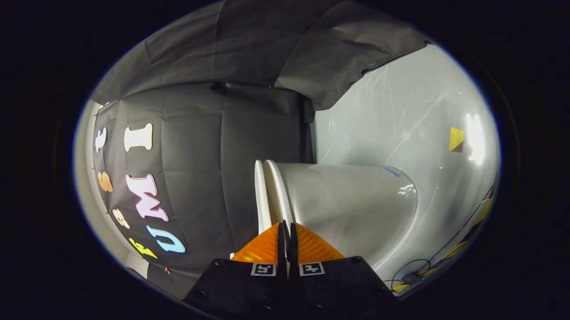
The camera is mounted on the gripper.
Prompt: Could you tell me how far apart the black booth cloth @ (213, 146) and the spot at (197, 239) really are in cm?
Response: 71.0

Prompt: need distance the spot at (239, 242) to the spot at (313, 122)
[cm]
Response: 96.9

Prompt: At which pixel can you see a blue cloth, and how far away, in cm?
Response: No blue cloth in view

